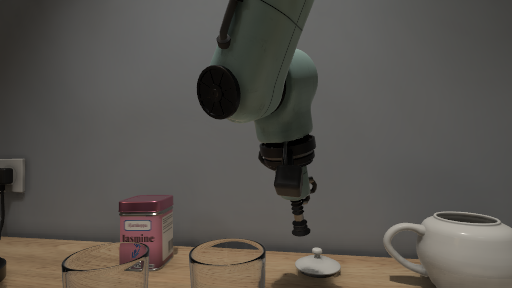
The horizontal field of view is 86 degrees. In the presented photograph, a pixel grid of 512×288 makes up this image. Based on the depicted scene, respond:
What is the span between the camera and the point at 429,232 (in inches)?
14.61

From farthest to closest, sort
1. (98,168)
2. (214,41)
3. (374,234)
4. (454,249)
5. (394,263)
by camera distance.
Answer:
(98,168), (214,41), (374,234), (394,263), (454,249)

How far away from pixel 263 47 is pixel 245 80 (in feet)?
0.100

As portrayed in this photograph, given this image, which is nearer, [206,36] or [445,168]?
[445,168]

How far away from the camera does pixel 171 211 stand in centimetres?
51.5

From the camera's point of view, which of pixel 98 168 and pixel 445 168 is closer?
pixel 445 168

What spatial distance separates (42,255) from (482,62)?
2.949ft

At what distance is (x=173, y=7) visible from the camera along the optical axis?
2.008ft

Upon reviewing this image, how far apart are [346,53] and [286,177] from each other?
37.7 cm

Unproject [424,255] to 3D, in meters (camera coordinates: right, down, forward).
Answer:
(0.228, 0.151, 0.372)

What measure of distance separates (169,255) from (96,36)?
53.2 centimetres

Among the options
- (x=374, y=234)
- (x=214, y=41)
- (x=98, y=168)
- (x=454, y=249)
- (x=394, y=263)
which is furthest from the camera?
(x=98, y=168)

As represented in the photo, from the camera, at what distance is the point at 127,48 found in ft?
2.081

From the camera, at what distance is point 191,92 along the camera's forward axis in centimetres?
59.8

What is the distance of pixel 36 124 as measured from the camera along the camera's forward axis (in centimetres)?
68.4

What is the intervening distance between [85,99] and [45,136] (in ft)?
0.473

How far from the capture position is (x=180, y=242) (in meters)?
0.594

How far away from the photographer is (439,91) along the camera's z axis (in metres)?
0.495

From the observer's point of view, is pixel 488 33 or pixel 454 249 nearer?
pixel 454 249

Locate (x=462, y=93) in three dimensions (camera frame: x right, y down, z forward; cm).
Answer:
(36.6, -9.0, 48.7)

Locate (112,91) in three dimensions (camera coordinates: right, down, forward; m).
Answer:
(-0.334, -0.122, 0.640)

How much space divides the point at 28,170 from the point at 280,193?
2.391 ft

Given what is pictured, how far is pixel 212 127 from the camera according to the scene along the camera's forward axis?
585mm
